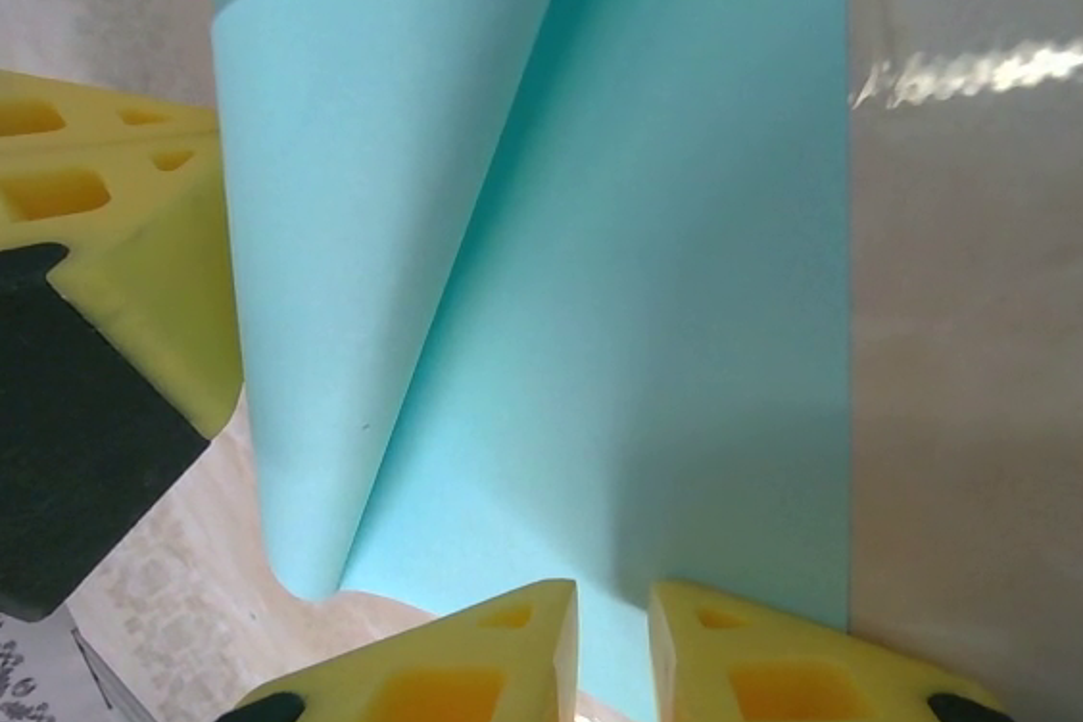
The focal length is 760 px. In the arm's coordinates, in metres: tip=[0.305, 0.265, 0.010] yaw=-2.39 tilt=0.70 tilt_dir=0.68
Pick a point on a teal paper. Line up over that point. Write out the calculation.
Teal paper: at (625, 417)
Going straight down, the gripper lands at: (633, 602)
Error right in the image ~ -0.001 m
Error up in the image ~ 0.027 m
Image right, in the arm's axes = (cos(yaw), sin(yaw)) = (cos(-2.39), sin(-2.39)) = (-0.731, -0.683)
Image up, in the arm's axes = (-sin(yaw), cos(yaw)) = (0.683, -0.731)
Move = error right * image right + error up * image up = -0.001 * (-0.731, -0.683) + 0.027 * (0.683, -0.731) = (0.019, -0.019) m
New position = tip + move = (0.305, 0.265) + (0.019, -0.019) = (0.324, 0.246) m
Length of the move = sqrt(0.019**2 + (-0.019)**2) = 0.027 m
Lined up before the move (within 0.02 m)? 0.027 >= 0.02, so no
